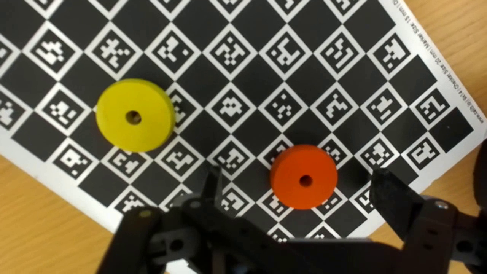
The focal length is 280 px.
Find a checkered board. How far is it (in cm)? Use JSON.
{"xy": [230, 81], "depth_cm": 14.3}
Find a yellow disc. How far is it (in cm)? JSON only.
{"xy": [135, 102], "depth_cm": 13.2}
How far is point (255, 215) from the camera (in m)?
0.166
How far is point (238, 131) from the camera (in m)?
0.151
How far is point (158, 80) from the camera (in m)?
0.140
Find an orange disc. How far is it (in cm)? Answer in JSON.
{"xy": [303, 168], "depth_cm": 14.9}
